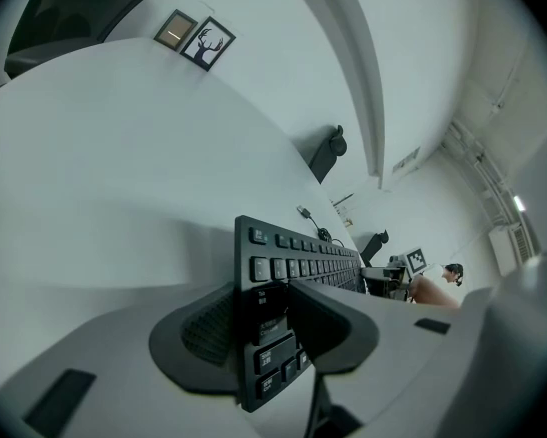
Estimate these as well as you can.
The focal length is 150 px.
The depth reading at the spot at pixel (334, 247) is 18.5 cm.
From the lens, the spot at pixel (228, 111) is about 31.3 cm away.
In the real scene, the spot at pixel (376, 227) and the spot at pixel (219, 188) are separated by 294.8 cm, point to point.
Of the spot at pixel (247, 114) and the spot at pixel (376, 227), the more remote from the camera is the spot at pixel (376, 227).
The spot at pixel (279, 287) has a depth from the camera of 10.1 cm.
